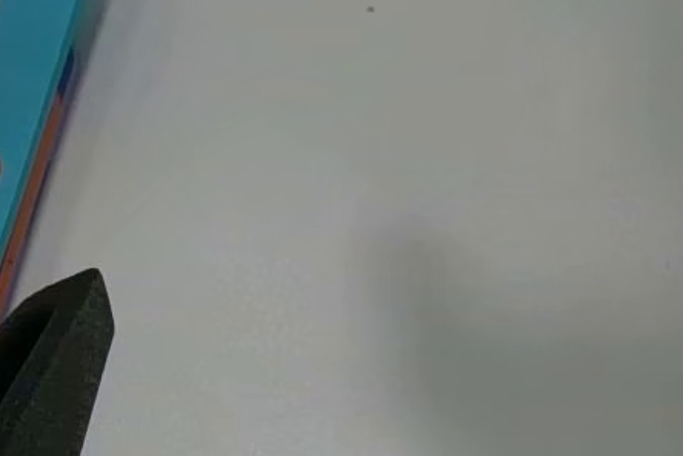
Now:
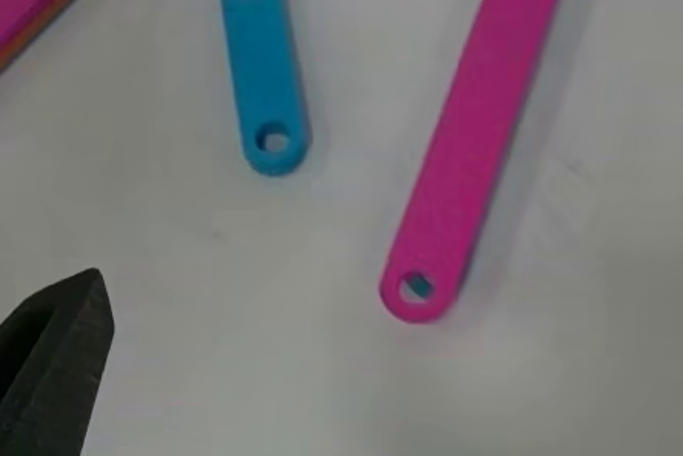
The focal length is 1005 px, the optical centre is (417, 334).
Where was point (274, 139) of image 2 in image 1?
out of view
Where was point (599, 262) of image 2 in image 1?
out of view
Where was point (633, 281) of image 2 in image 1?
out of view
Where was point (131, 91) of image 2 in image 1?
out of view
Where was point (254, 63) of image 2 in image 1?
out of view
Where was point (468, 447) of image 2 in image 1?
out of view
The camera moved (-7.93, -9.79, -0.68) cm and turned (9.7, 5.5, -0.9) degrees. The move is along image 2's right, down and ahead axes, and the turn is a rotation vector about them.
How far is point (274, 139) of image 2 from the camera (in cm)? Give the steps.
In image 1: out of view, so can't triangulate
Estimated depth ~ 28.4 cm
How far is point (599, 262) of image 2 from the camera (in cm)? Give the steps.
In image 1: out of view, so can't triangulate
Estimated depth ~ 27.2 cm
